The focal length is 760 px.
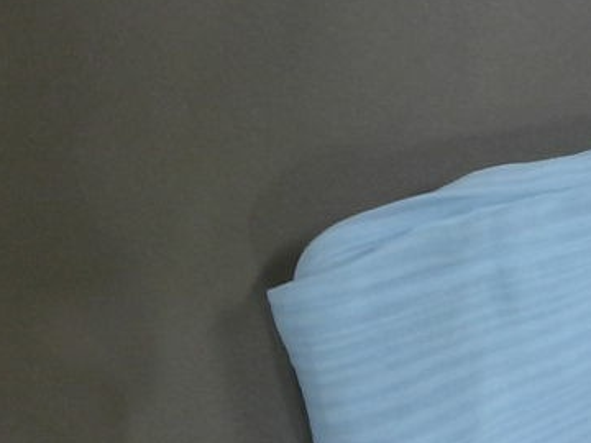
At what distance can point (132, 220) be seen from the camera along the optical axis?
175 millimetres

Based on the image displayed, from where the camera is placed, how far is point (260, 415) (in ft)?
0.610

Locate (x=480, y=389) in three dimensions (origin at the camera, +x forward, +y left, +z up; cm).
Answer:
(18.6, -4.5, -4.2)

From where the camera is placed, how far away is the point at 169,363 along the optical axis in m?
0.179

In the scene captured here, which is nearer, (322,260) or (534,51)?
(322,260)

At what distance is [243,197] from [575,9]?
0.346 ft

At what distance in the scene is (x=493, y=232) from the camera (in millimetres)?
182

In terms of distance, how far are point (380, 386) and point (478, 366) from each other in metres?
0.026

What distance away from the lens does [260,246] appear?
7.25 inches

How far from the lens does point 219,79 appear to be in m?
0.180

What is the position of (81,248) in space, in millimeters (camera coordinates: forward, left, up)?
(173, 46, -6)

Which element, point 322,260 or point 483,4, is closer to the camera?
point 322,260

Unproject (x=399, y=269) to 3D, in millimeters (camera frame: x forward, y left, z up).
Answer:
(177, -24, -11)

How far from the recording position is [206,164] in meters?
0.180

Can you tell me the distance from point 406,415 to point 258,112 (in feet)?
0.264

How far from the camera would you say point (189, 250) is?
179 mm

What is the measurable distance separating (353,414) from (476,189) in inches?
2.39

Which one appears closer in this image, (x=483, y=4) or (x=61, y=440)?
(x=61, y=440)

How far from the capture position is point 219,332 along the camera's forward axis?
7.17 inches

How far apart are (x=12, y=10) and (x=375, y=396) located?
0.116 metres

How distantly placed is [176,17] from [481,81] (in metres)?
0.080
